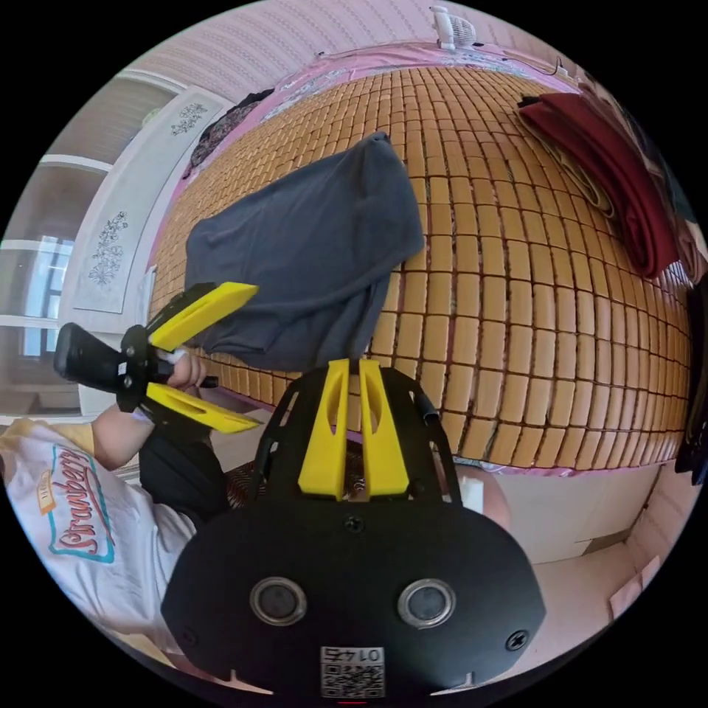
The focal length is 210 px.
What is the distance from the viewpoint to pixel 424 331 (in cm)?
23.1

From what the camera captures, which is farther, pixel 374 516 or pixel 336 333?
pixel 336 333

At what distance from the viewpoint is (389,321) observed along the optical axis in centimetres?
24.7

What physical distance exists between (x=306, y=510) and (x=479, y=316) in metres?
0.24

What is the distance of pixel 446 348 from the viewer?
0.720 ft

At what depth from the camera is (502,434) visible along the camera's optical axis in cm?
19.0

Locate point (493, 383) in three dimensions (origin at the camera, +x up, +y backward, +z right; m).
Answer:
(-0.025, -0.197, 0.153)

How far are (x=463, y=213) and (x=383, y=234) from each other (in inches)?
4.41

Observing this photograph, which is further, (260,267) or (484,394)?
(260,267)

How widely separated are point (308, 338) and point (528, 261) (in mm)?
309

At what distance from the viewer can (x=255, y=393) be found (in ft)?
1.14

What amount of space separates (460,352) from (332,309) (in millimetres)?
175

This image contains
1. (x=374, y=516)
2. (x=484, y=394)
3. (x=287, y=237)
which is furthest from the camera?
(x=287, y=237)

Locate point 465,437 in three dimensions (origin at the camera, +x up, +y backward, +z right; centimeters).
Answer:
(-8.9, -20.9, 12.9)

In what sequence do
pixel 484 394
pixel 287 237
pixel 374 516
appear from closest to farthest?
pixel 374 516
pixel 484 394
pixel 287 237

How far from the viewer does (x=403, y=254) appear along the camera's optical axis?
229 mm

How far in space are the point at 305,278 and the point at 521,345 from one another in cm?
30.6

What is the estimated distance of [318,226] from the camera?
0.972 ft

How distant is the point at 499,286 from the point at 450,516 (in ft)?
0.79

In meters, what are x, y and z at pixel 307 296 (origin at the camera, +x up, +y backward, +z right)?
(0.096, -0.298, -0.070)

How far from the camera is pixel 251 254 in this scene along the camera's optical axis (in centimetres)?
36.6

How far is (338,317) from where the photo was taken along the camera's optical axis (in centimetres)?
26.9
